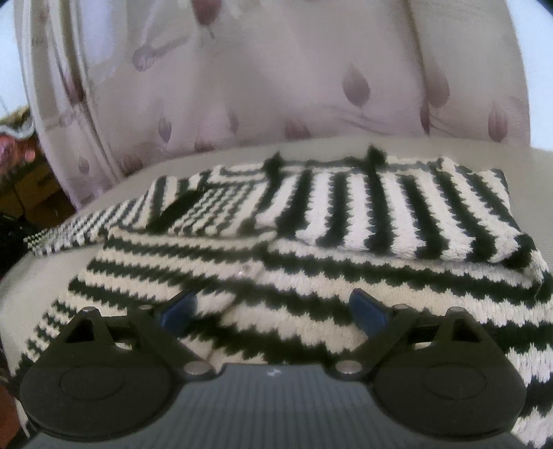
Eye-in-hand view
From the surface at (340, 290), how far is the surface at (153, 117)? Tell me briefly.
About 687 mm, straight-line.
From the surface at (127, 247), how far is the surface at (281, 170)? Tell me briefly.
About 240 mm, straight-line.
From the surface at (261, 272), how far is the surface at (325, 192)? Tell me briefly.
About 119 mm, straight-line.
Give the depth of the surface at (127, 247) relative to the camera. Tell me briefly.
Depth: 283 mm.
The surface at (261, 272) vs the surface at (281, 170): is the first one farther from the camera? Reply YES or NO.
NO
